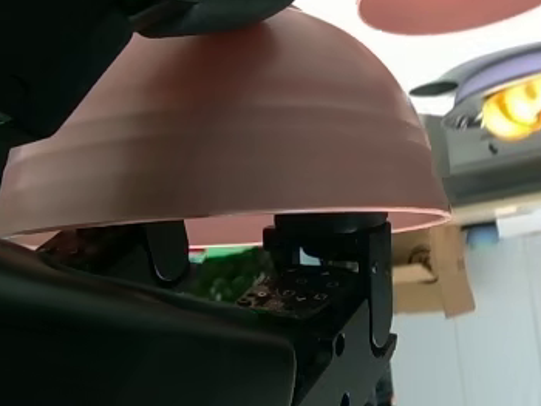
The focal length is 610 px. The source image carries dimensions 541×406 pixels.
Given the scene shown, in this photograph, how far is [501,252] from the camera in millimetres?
1965

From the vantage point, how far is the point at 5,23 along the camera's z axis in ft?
0.244

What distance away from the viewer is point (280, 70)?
0.117 meters

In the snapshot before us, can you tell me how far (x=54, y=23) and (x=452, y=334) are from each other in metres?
2.234

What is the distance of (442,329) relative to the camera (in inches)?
85.68

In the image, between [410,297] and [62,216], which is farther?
[410,297]

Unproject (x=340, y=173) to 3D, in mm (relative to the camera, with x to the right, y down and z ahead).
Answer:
(14, -6, 116)

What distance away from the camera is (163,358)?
0.070 metres

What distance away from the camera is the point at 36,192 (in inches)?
4.53

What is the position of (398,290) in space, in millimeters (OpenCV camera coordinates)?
(431, 297, 2049)

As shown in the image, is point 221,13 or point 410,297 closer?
point 221,13

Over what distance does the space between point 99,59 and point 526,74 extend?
51.6 cm

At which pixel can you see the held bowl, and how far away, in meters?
(231, 147), 0.109 meters

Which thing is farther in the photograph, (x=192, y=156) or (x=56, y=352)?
(x=192, y=156)

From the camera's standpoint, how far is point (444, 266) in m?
1.904

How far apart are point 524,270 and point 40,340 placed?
204.3cm

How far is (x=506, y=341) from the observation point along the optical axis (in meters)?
1.994
